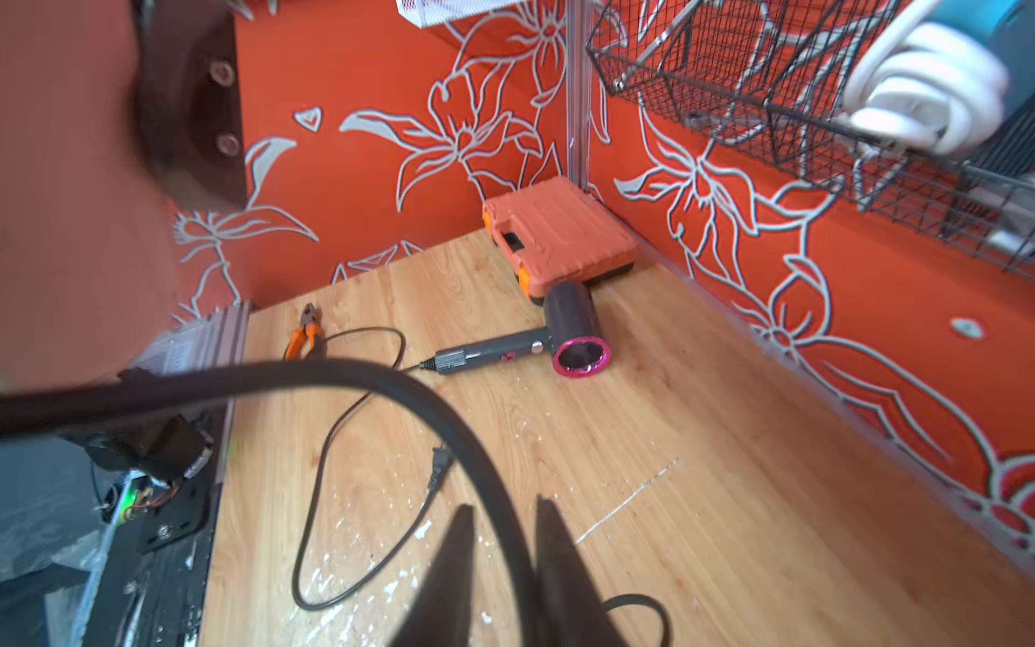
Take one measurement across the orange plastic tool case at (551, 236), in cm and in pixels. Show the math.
Physical size ≈ 19.6 cm
Opposite edges: (505, 255), (610, 214)
Apparent size = √((610 − 505)² + (255 − 214)²) = 113 px
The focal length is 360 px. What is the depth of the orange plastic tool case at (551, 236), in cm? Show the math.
Depth = focal length × physical size / apparent size = 360 × 19.6 / 113 = 62.4 cm
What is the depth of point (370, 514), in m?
0.41
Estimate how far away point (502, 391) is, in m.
0.50
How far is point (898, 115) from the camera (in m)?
0.16
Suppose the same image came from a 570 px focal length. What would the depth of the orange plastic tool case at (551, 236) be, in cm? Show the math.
Depth = focal length × physical size / apparent size = 570 × 19.6 / 113 = 98.9 cm
